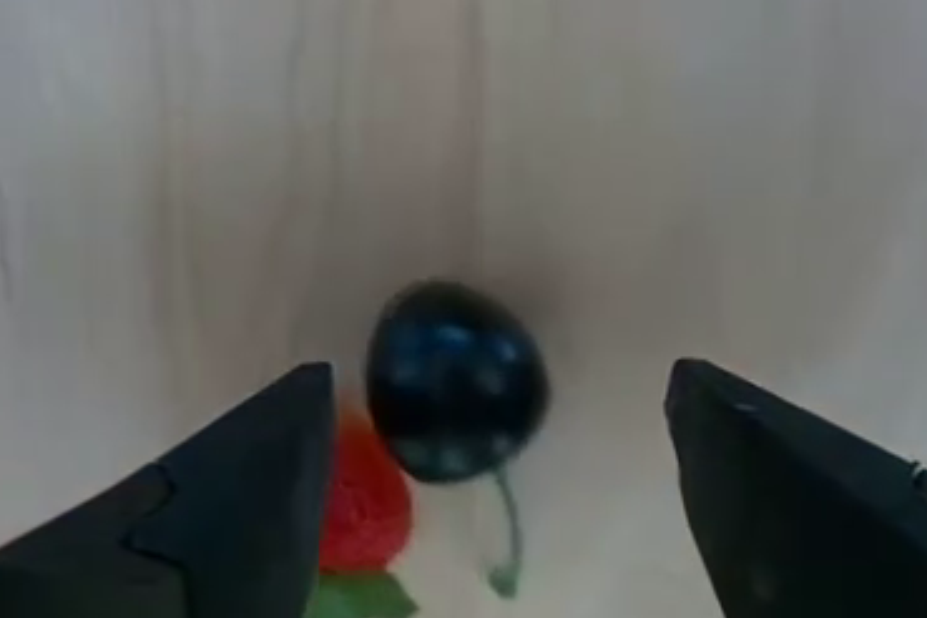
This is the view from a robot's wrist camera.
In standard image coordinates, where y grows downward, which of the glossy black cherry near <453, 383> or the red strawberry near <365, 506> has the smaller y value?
the glossy black cherry
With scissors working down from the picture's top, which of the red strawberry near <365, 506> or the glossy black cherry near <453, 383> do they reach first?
the glossy black cherry
